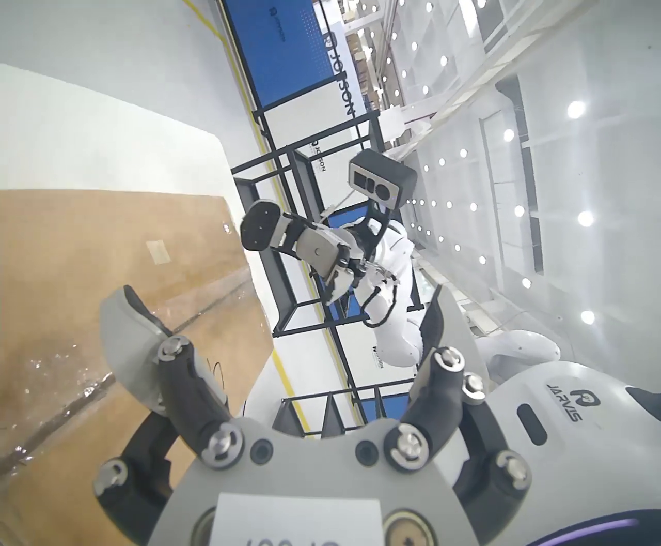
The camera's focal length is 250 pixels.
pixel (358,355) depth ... 3.434 m
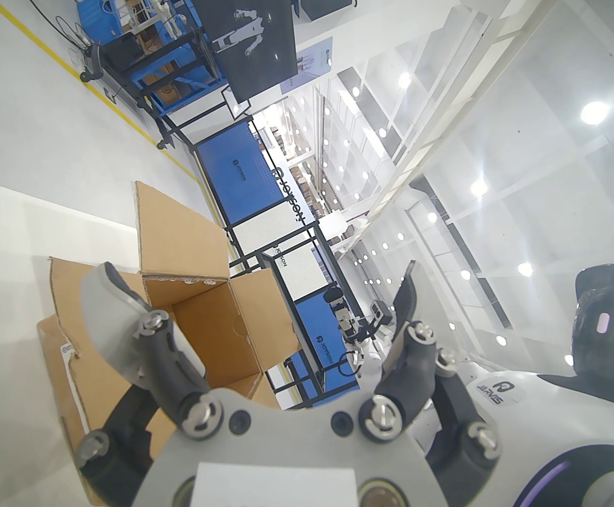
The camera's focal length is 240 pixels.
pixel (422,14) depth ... 3.249 m
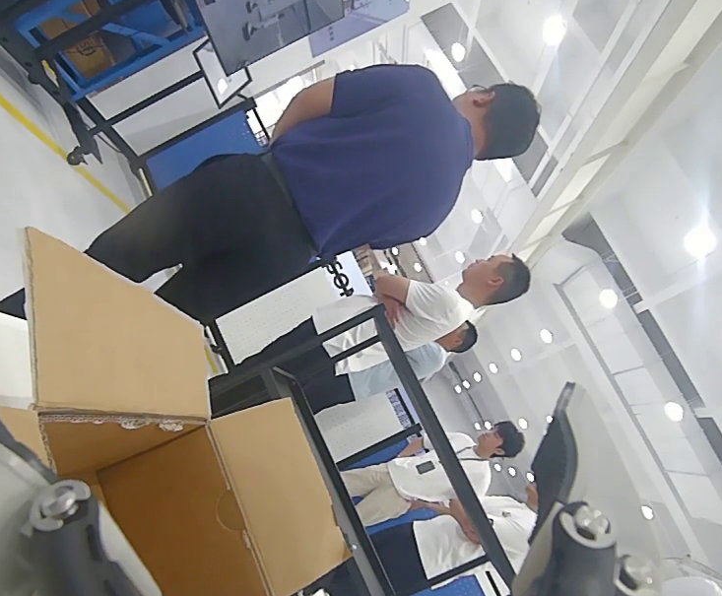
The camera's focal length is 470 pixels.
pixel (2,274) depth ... 1.508 m
